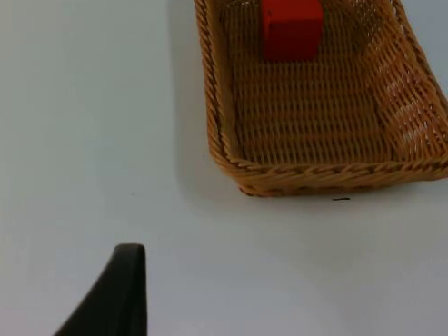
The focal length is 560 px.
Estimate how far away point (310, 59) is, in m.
0.544
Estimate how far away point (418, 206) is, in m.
0.452
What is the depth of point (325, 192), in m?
0.453
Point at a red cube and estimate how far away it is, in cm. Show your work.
Position in the image: (291, 22)
Opposite edges: (262, 23), (323, 23)
Size in pixels = 323 − 262 = 61 px
Physical size ≈ 5.4 cm
Depth = focal length × physical size ÷ size in pixels = 560 × 5.4 ÷ 61 = 49.6 cm
